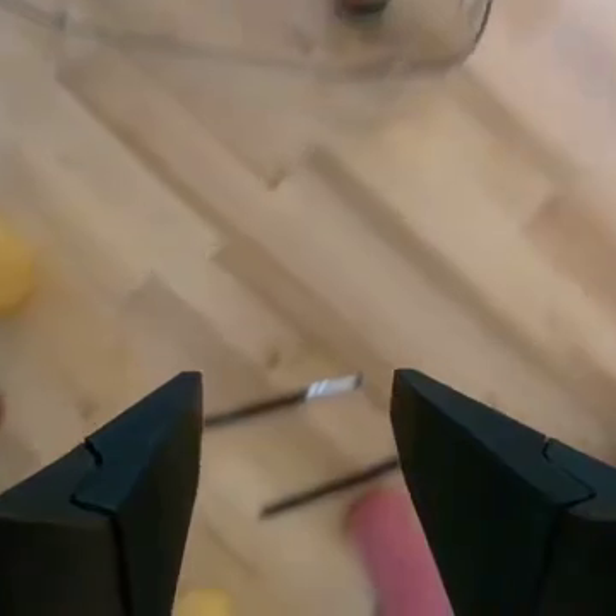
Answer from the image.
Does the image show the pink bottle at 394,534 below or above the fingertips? below
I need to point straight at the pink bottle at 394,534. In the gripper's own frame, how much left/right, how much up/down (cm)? right 7cm; down 19cm
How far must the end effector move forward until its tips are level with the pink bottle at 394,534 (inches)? approximately 7in
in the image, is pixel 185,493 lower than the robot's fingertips yes
